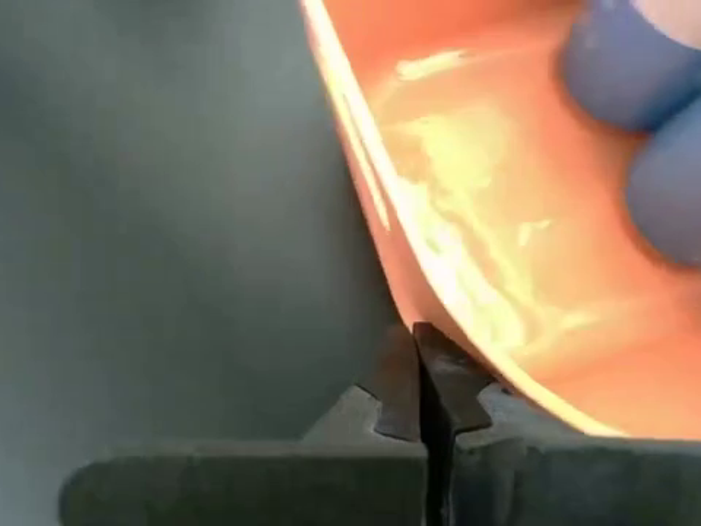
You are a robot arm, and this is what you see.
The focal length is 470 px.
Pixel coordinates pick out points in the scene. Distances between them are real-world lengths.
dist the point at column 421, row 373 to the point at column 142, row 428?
approx 14.9 cm
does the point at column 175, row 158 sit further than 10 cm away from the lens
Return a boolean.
true
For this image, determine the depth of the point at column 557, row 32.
Roughly 20.9 cm from the viewpoint.
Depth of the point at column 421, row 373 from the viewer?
About 8.4 cm.
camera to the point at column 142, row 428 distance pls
I'd estimate 18.9 cm.
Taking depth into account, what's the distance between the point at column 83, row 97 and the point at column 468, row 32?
Around 17.8 cm.
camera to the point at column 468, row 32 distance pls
Maybe 20.5 cm.
